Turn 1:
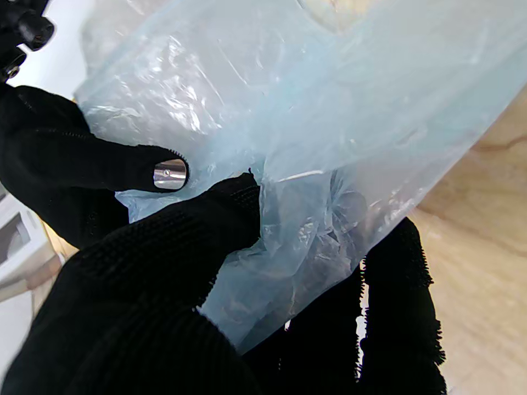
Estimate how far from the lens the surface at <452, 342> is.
The surface at <452, 342> is at a depth of 11.6in.
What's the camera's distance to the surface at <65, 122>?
The surface at <65, 122> appears at a camera distance of 6.2in.
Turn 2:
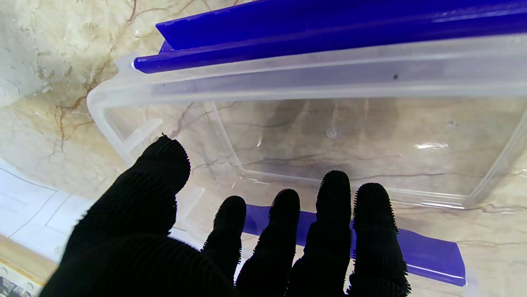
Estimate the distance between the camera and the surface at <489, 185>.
Seen from the camera, the surface at <489, 185> lies at a depth of 5.1in.
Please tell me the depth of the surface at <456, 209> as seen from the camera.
The camera is separated from the surface at <456, 209> by 6.0in.
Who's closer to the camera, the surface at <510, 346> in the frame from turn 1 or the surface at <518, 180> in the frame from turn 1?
Looking at the surface at <510, 346> in the frame from turn 1 and the surface at <518, 180> in the frame from turn 1, what sits nearer the lens is the surface at <518, 180> in the frame from turn 1.
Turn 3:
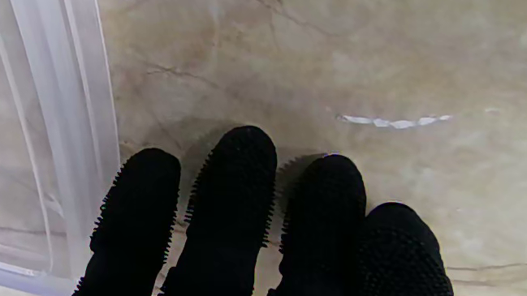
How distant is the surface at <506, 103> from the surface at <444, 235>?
Measured in 3D, the distance from the surface at <444, 235> to the surface at <506, 103> is 1.4in.
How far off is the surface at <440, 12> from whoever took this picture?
The estimated depth of the surface at <440, 12> from the camera is 3.9in.
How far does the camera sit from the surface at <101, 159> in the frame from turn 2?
Looking through the camera, the surface at <101, 159> in the frame from turn 2 is about 12.7in away.
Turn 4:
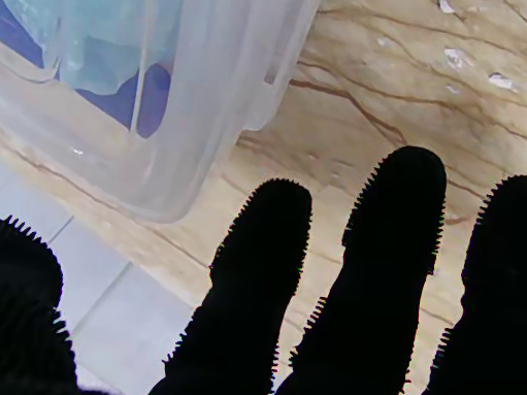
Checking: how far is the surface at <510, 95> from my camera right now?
From where the picture was taken, the surface at <510, 95> is about 6.2in away.
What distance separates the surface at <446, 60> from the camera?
The surface at <446, 60> appears at a camera distance of 6.3in.
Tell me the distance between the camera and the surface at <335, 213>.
Looking through the camera, the surface at <335, 213> is about 9.2in away.
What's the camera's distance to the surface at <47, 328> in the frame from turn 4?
The z-distance from the camera to the surface at <47, 328> in the frame from turn 4 is 3.1in.
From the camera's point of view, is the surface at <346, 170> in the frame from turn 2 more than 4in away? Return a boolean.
True
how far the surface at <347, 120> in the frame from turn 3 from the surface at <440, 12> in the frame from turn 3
A straight line from the surface at <347, 120> in the frame from turn 3 to the surface at <440, 12> in the frame from turn 3 would be 1.1in long.
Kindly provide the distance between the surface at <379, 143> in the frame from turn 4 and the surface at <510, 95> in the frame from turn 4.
The distance from the surface at <379, 143> in the frame from turn 4 to the surface at <510, 95> in the frame from turn 4 is 1.9in.
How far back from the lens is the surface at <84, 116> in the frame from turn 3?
The range from the camera to the surface at <84, 116> in the frame from turn 3 is 4.8in.
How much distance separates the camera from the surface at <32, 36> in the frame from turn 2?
From the lens, the surface at <32, 36> in the frame from turn 2 is about 7.6in away.
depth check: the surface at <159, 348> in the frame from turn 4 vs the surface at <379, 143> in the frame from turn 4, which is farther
When the surface at <159, 348> in the frame from turn 4 and the surface at <379, 143> in the frame from turn 4 are compared by camera distance, the farther is the surface at <159, 348> in the frame from turn 4.
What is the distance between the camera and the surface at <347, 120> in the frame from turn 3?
In camera coordinates, the surface at <347, 120> in the frame from turn 3 has a depth of 4.4in.
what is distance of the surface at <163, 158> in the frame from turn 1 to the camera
Along the camera's viewing axis, the surface at <163, 158> in the frame from turn 1 is 5.5in out.
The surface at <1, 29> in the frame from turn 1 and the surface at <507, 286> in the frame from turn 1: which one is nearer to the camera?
Of the surface at <1, 29> in the frame from turn 1 and the surface at <507, 286> in the frame from turn 1, the camera is closer to the surface at <1, 29> in the frame from turn 1.
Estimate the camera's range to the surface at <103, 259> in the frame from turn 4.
The range from the camera to the surface at <103, 259> in the frame from turn 4 is 15.2in.
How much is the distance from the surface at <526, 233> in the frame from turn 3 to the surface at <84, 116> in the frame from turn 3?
Going straight from the surface at <526, 233> in the frame from turn 3 to the surface at <84, 116> in the frame from turn 3 covers 4.6in.
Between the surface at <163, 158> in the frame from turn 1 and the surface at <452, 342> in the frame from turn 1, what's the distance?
The straight-line distance between the surface at <163, 158> in the frame from turn 1 and the surface at <452, 342> in the frame from turn 1 is 12.6in.
